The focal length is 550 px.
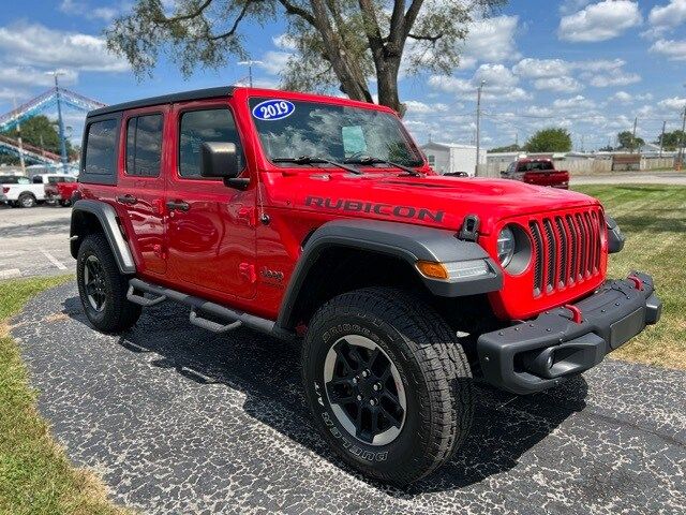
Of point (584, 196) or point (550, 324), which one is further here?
point (584, 196)

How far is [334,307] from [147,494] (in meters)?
1.24

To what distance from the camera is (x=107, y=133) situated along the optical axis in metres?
4.78

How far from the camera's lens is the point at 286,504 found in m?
2.50

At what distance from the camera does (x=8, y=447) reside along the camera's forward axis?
116 inches

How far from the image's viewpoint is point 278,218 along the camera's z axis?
10.2 feet

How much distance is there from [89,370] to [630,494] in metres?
3.56

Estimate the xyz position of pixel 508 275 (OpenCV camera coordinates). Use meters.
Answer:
(0.73, 0.08, 2.43)

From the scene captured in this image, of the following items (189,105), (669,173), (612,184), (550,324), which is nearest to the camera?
(550,324)

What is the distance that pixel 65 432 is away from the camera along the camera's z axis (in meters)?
3.15

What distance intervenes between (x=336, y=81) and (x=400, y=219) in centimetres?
1289

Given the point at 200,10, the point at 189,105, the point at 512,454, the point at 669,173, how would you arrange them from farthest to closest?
the point at 669,173, the point at 200,10, the point at 189,105, the point at 512,454

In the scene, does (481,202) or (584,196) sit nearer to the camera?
(481,202)

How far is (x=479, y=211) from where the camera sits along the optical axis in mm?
2406

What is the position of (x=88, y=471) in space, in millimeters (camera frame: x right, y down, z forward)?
(-1269, 1066, 2756)

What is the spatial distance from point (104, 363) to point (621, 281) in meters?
3.65

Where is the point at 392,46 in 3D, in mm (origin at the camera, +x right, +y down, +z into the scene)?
(1048, -4428, 11625)

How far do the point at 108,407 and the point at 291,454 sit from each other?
1.34 meters

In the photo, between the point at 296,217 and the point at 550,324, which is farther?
the point at 296,217

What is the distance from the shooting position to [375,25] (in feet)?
37.1

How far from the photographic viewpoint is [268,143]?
130 inches

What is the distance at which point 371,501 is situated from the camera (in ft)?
8.27

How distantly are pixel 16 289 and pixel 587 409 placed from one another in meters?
6.50
